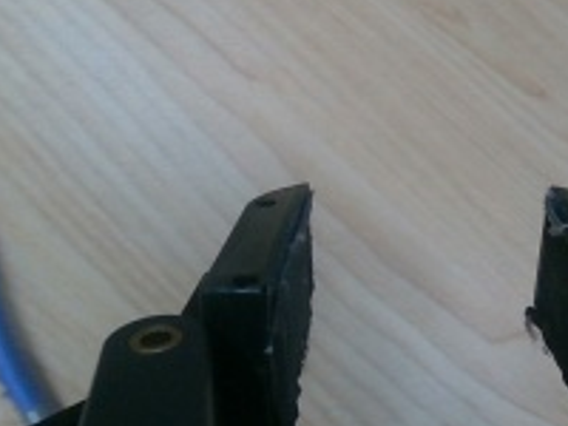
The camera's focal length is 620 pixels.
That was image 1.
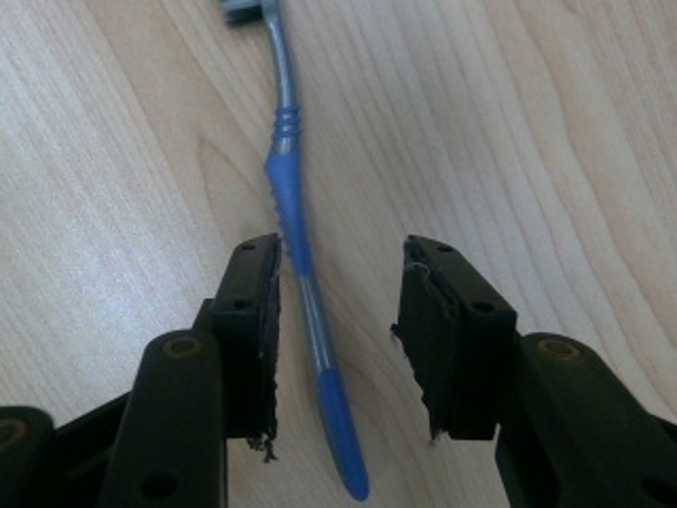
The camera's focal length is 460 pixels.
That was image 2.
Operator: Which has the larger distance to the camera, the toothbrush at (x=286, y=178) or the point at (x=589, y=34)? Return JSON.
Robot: {"result": "point at (x=589, y=34)"}
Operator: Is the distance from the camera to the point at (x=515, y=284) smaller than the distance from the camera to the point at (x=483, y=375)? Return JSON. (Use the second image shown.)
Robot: {"result": false}
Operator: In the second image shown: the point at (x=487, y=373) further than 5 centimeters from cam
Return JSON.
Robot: {"result": true}
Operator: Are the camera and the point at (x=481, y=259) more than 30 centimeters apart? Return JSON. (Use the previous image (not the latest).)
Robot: {"result": false}
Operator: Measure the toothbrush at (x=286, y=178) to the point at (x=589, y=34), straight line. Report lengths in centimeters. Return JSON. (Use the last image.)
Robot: {"result_cm": 11.5}
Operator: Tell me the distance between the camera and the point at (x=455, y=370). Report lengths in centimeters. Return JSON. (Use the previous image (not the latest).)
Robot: {"result_cm": 20.3}
